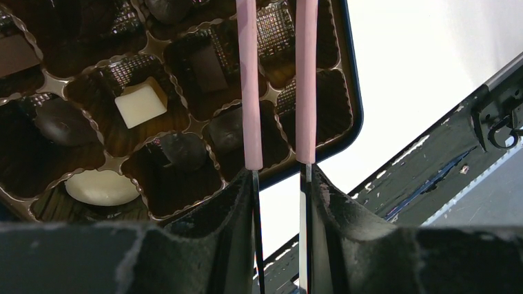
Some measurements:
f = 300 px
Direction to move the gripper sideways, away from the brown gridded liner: right.
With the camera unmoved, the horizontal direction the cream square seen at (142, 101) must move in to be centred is right.
